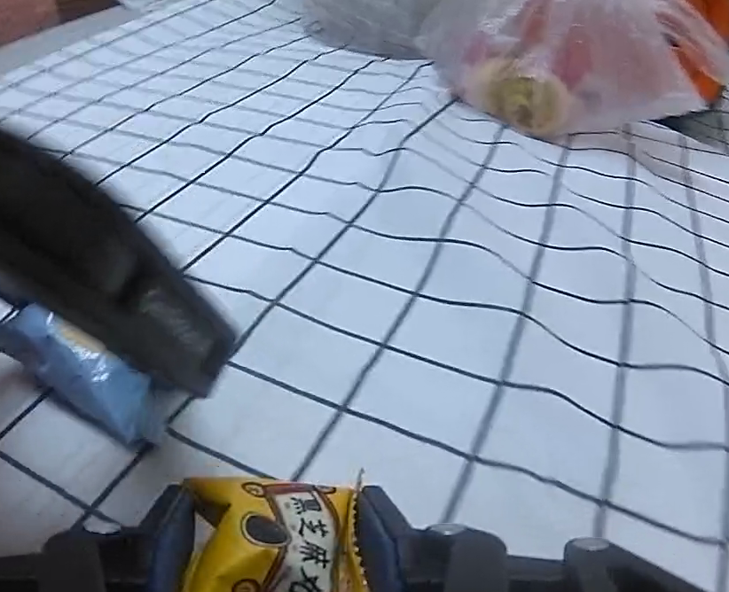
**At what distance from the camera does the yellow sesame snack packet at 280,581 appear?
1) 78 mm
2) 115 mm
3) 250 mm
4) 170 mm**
2

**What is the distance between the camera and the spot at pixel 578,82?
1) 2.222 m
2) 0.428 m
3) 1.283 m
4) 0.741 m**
2

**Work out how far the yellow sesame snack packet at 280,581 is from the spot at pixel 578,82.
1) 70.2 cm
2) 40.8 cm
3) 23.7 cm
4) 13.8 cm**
2

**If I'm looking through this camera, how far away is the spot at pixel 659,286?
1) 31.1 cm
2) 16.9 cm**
1

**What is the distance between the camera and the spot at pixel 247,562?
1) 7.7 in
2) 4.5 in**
2

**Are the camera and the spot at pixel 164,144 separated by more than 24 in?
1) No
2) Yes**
1

